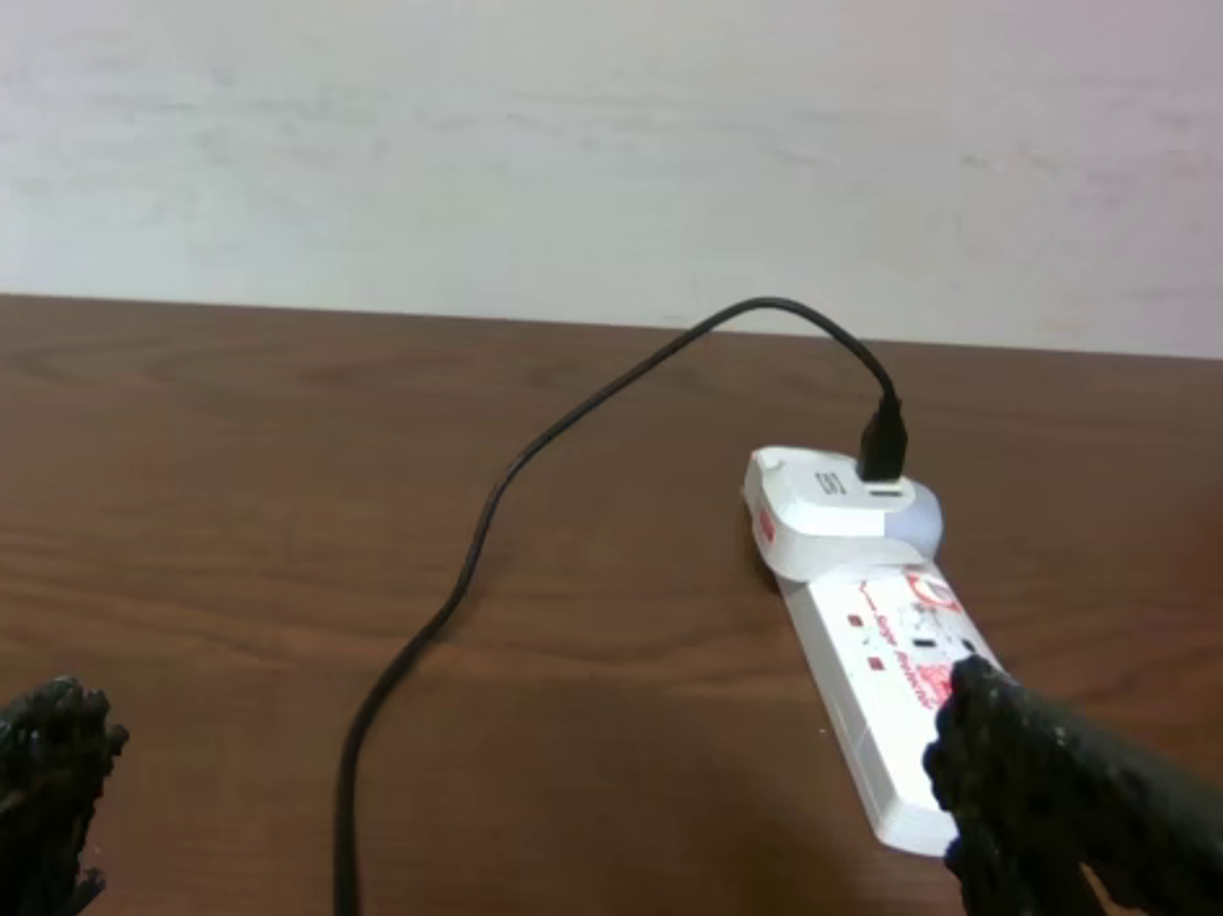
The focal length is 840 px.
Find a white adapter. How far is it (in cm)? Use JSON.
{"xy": [849, 531], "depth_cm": 33.1}
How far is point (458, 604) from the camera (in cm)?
35.6
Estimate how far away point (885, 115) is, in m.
0.546
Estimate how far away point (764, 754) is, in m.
0.294
